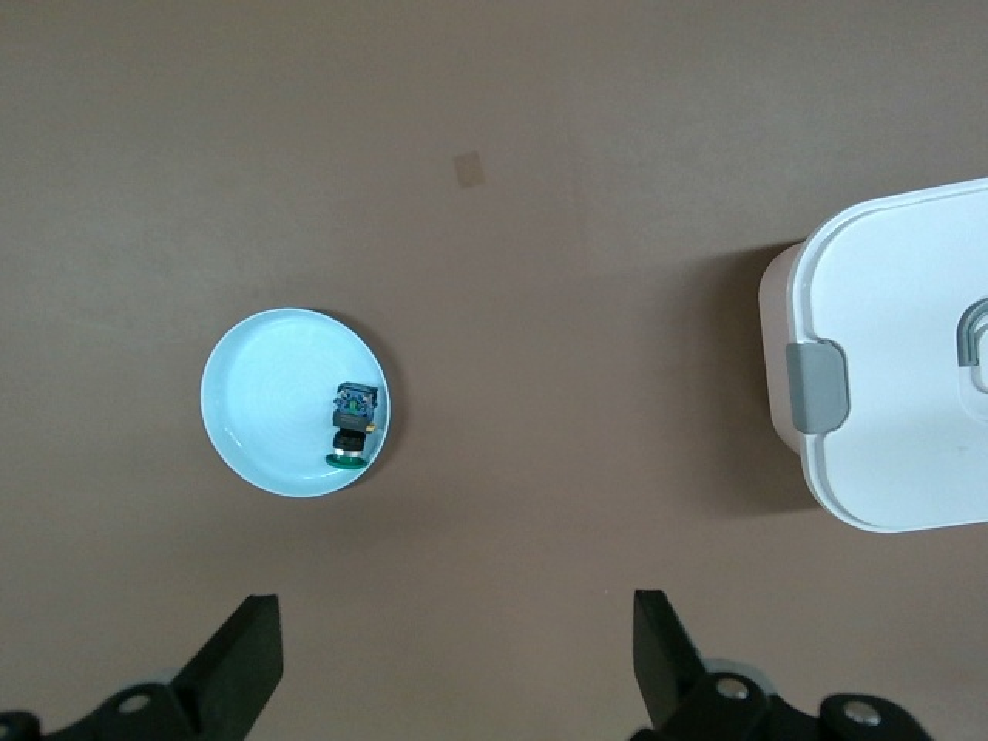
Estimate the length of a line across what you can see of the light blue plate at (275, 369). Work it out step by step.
Actual size ~ 18.3 cm
Opposite edges: (294, 309), (294, 496)
Size in pixels = 496 - 309 = 187 px
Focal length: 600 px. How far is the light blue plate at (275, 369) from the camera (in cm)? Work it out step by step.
Distance = focal length * actual size / size in pixels = 600 * 18.3 / 187 = 58.7 cm
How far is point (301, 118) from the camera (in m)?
0.546
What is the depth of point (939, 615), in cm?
58.9
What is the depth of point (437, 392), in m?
0.580
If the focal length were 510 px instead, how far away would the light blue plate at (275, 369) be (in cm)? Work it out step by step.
Distance = focal length * actual size / size in pixels = 510 * 18.3 / 187 = 49.9 cm
